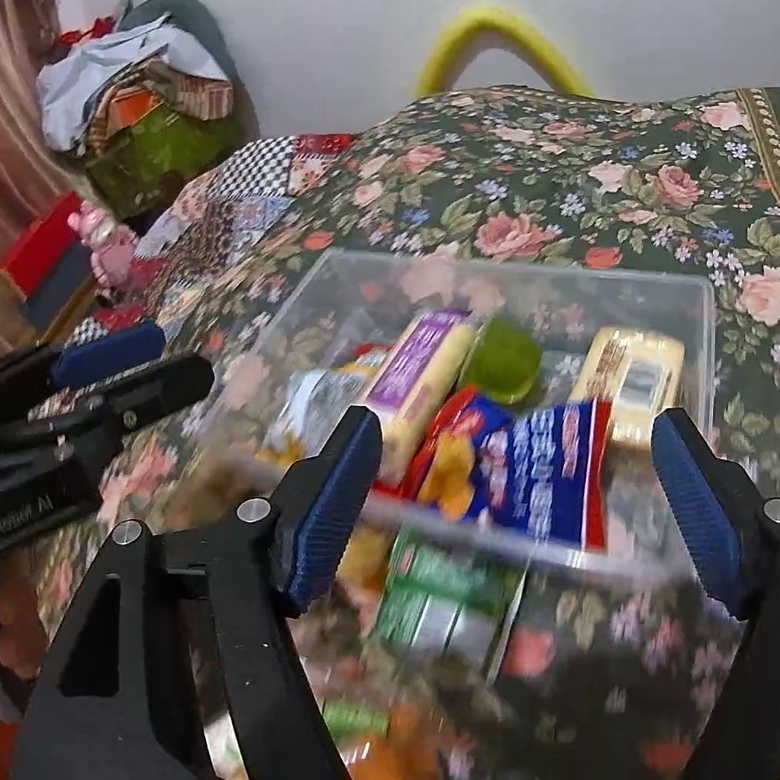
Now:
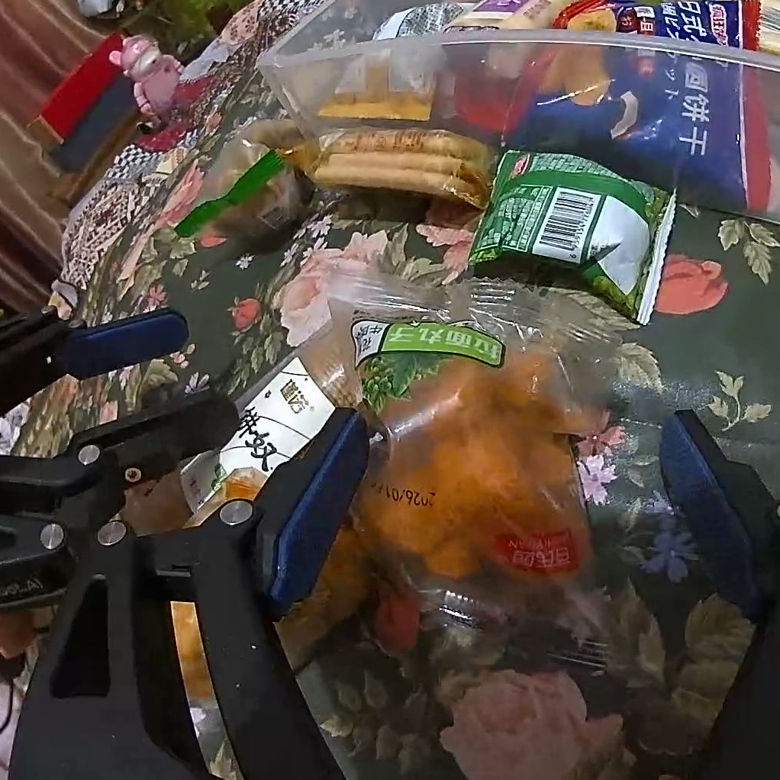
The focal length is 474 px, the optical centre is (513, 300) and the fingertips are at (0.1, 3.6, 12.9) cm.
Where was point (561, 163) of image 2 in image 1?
[434, 567]
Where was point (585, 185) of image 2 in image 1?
[449, 594]
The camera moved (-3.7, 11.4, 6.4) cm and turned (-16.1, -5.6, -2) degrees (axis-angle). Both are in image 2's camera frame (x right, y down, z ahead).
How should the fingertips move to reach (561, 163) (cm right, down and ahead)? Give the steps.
In image 1: (434, 567)
Lens distortion: too large to triangulate
Depth by eye ≈ 16.0 cm
Right of the camera ≈ 1.7 cm
Down from the camera ≈ -4.8 cm
Offset = (right, down, depth) − fingertips = (1.7, -4.8, 16.0) − (0.1, 3.6, 12.9) = (1.6, -8.4, 3.1) cm
Would closing now pinch that exact spot? no
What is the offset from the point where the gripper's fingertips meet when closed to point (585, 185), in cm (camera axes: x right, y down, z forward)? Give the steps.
In image 1: (449, 594)
Lens distortion: too large to triangulate
Depth by eye ≈ 14.8 cm
Right of the camera = (x − centre x) × depth ÷ focal length = (585 − 513) × 14.8 ÷ 474 = 2.2 cm
Down from the camera = (y − centre y) × depth ÷ focal length = (185 − 300) × 14.8 ÷ 474 = -3.6 cm
Offset = (right, down, depth) − fingertips = (2.2, -3.6, 14.8) − (0.1, 3.6, 12.9) = (2.1, -7.2, 1.9) cm
Would closing now pinch that exact spot? no
